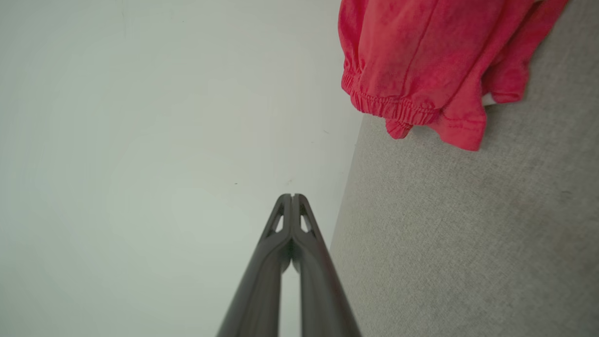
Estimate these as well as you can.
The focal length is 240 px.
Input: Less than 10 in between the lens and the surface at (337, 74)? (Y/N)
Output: N
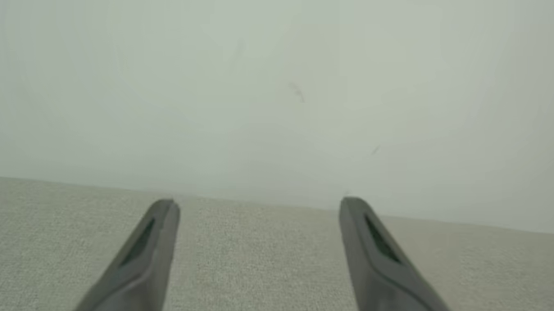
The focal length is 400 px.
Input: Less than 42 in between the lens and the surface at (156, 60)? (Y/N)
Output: Y
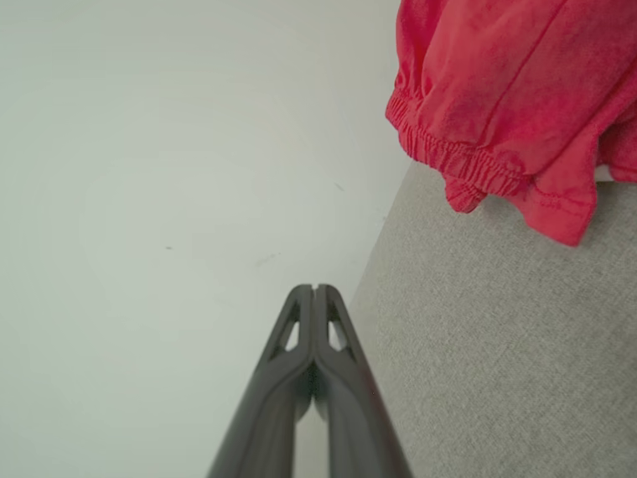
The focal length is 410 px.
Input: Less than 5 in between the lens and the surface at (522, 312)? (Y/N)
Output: N
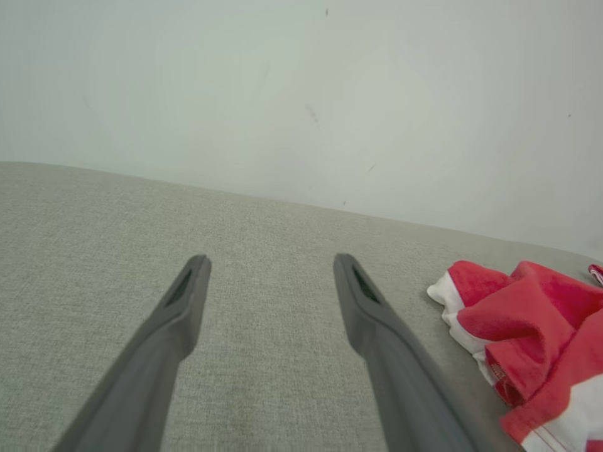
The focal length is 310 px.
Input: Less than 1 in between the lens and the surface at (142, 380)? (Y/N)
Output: N
